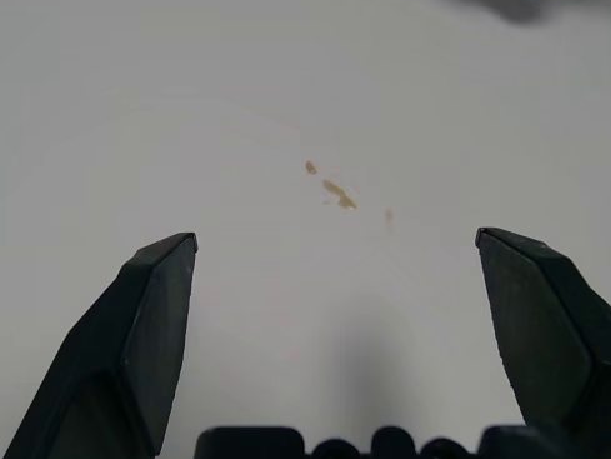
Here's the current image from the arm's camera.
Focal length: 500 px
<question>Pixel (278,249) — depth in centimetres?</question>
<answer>21.9 centimeters</answer>
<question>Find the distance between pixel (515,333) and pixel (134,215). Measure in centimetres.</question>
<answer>16.8 centimeters</answer>
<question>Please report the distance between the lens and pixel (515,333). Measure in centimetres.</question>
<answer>10.1 centimeters</answer>
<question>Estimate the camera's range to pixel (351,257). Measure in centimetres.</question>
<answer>22.3 centimeters</answer>
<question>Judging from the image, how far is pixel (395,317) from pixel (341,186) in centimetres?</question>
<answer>7.5 centimeters</answer>
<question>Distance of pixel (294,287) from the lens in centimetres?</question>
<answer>20.8 centimeters</answer>
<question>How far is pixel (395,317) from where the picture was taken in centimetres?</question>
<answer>20.6 centimeters</answer>
